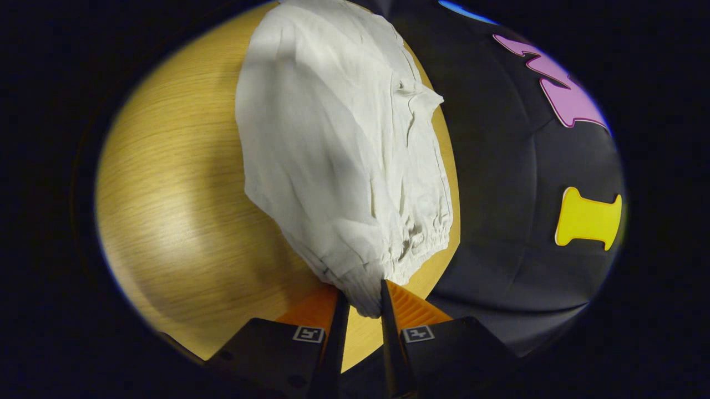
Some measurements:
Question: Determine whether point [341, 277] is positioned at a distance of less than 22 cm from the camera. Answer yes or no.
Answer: yes

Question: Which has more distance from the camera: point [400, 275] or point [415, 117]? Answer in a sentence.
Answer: Ranking point [415, 117] and point [400, 275] by depth, the farther comes out as point [415, 117].

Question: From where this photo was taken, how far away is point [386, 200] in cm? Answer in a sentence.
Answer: The camera is separated from point [386, 200] by 15.2 cm.

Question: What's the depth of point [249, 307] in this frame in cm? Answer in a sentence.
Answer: Point [249, 307] lies at roughly 7.5 cm from the camera.

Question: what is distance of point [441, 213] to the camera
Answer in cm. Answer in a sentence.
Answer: Point [441, 213] lies at roughly 23.9 cm from the camera.

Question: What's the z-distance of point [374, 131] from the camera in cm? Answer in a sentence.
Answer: The photo places point [374, 131] at a depth of 15.2 cm.

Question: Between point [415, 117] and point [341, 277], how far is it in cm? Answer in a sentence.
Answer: Measured in 3D, the distance from point [341, 277] to point [415, 117] is 25.2 cm.

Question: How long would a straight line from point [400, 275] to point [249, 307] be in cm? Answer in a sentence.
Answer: From point [400, 275] to point [249, 307] it is 14.8 cm.

